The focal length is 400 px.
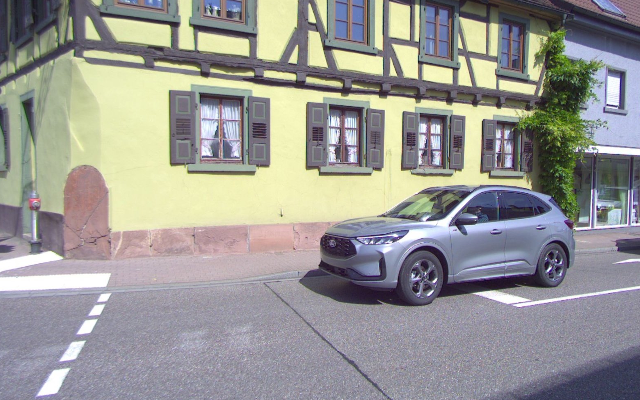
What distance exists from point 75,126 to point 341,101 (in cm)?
541

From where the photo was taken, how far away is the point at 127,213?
7.80m

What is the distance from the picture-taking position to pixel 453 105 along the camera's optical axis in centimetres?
1081

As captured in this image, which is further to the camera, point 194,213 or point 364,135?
point 364,135

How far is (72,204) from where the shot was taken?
757cm

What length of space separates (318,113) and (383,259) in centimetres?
470

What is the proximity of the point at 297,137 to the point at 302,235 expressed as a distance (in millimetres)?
2142

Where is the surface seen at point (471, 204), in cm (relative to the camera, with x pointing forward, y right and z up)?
(594, 227, -6)

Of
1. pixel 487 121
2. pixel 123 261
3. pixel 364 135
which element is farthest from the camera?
pixel 487 121

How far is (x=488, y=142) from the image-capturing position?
11354 millimetres

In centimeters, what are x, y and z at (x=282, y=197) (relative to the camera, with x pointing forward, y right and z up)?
(907, -82, 6)

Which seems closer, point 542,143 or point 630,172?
point 542,143

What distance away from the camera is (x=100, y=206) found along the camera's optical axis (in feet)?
24.9

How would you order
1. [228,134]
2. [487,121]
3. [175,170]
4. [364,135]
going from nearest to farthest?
[175,170]
[228,134]
[364,135]
[487,121]

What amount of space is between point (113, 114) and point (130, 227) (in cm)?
202

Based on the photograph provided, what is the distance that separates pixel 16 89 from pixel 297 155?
6773 millimetres

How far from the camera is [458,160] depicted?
10.9m

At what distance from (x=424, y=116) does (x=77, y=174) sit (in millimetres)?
8070

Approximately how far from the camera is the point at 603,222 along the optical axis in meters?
14.0

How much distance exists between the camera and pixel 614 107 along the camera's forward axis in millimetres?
13490

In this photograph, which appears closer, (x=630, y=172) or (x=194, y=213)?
(x=194, y=213)

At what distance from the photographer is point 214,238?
8.45 meters

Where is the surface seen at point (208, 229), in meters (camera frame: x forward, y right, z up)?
(8.37, -2.27, -0.59)
